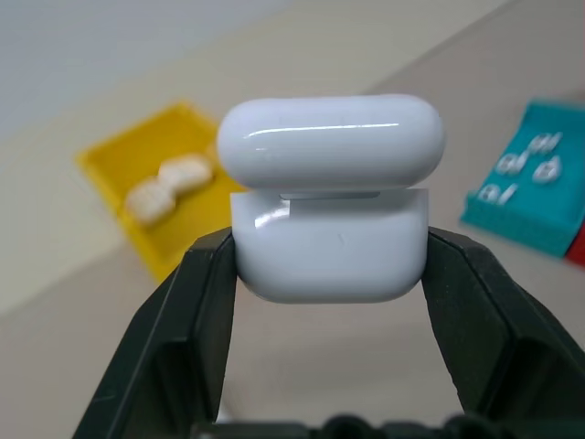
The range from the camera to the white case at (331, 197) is 3 in.
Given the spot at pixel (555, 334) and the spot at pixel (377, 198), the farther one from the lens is the spot at pixel (377, 198).
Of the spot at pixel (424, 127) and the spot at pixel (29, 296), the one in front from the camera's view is the spot at pixel (424, 127).
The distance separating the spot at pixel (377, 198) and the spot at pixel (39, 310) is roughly 13 in.
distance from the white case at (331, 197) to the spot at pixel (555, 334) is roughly 2 in
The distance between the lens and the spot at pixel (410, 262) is 3 in.
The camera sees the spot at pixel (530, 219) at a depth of 10 in.
